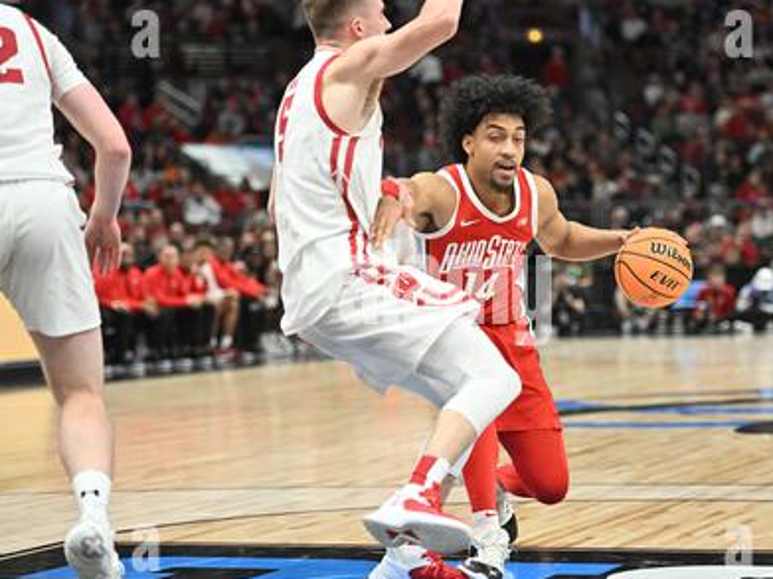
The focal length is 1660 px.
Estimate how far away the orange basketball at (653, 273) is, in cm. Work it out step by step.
Edges: (653, 227), (653, 309)
Actual size ≈ 29.6 cm
Apparent size = 309 - 227 = 82 px
Distance from the camera = focal length × actual size / apparent size = 1660 × 29.6 / 82 = 599.2 cm
